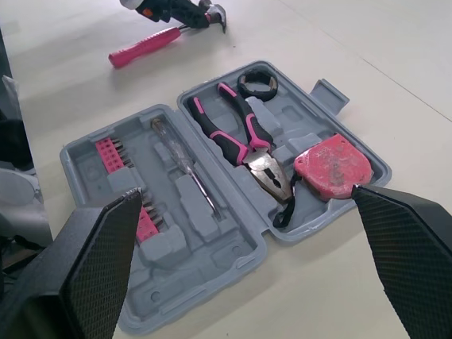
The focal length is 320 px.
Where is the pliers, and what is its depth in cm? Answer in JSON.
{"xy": [263, 166], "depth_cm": 28.4}
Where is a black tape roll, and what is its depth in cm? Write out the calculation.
Position in the image: (258, 75)
Opposite edges: (238, 84), (277, 84)
Apparent size = 277 − 238 = 39 px
Physical size ≈ 4.4 cm
Depth = focal length × physical size ÷ apparent size = 320 × 4.4 ÷ 39 = 36.1 cm
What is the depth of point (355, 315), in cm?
22.5
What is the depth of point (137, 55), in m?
0.414
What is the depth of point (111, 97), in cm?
38.2
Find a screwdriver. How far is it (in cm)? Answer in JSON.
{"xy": [179, 153], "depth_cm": 30.2}
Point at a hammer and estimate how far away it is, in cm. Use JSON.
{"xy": [120, 58], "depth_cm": 40.4}
